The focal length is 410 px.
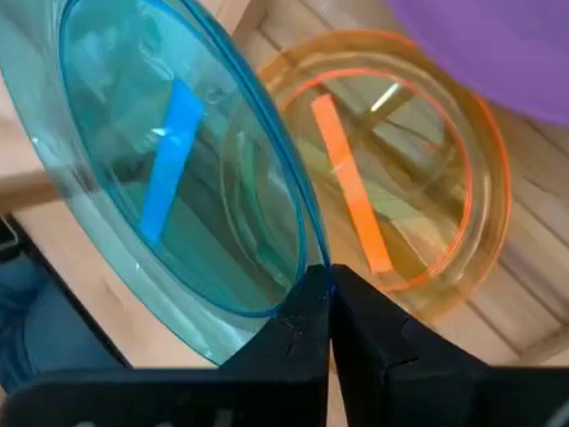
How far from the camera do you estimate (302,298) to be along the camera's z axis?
0.08 meters

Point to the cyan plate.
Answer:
(155,169)

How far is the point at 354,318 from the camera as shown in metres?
0.08

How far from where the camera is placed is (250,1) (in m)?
0.20

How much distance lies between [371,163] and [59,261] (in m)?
0.35

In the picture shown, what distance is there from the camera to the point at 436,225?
0.19m

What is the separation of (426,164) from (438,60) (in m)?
0.06

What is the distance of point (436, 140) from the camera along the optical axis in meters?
0.18

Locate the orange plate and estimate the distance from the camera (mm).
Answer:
(423, 181), 189 mm

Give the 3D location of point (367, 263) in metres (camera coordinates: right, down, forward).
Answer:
(0.044, 0.027, 0.219)

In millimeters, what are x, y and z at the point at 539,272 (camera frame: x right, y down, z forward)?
(116, 27, 184)

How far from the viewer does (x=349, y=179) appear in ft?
0.69

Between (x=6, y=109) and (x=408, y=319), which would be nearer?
(x=408, y=319)

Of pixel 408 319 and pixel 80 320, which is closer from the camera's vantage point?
pixel 408 319

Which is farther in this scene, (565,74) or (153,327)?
(153,327)

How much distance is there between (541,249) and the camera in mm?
181

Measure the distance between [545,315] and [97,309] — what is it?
0.37 metres

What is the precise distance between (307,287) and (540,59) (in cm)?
12.6

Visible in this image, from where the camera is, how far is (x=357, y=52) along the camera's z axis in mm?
191
